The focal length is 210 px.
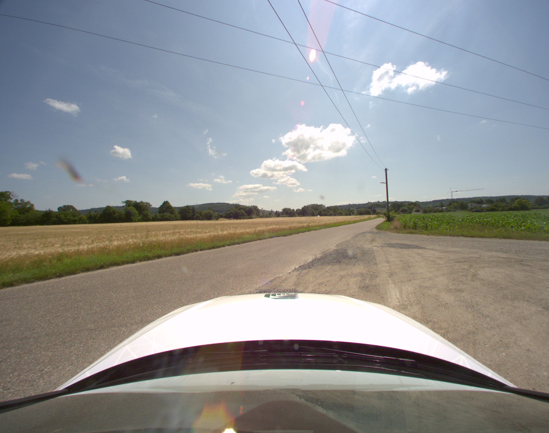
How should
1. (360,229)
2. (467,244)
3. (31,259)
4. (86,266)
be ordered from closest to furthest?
(86,266), (31,259), (467,244), (360,229)

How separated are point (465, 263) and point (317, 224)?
19.6 m

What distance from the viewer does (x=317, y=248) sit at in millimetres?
9017

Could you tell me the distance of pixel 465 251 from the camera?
7507 millimetres

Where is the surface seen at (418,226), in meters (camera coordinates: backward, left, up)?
(-17.59, -11.99, -0.99)

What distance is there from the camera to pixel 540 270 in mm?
4953

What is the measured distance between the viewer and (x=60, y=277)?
5.14 metres

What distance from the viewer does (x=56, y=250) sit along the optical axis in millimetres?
6618

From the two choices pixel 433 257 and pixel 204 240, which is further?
pixel 204 240

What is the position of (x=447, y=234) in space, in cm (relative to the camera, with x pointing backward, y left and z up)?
(-1206, -993, -115)

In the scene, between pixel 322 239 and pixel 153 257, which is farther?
pixel 322 239

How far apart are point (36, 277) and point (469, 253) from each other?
12.6 meters

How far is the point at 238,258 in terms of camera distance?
7107 millimetres

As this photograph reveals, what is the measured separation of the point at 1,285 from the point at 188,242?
588cm

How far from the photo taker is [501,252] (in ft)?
23.5

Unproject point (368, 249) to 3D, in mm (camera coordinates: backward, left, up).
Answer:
(-8467, -3717, -1379)

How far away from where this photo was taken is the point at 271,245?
10.0 m

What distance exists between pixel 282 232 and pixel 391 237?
709 centimetres

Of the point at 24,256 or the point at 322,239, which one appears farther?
the point at 322,239

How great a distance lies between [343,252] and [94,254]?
9006 mm

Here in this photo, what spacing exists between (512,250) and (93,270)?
13715 mm

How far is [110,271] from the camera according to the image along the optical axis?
5.66 metres

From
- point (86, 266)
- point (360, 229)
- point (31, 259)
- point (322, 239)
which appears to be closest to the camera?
point (86, 266)
